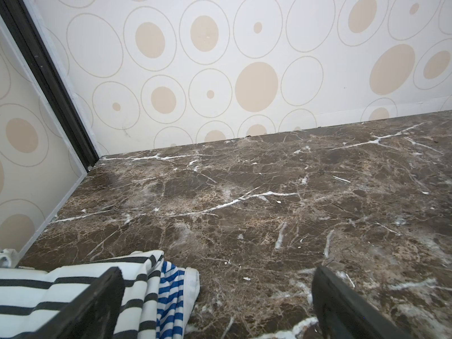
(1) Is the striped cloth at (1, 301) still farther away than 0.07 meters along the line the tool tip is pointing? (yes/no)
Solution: no
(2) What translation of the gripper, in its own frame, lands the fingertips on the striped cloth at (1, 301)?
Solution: left: 178 millimeters; down: 75 millimeters; forward: 31 millimeters
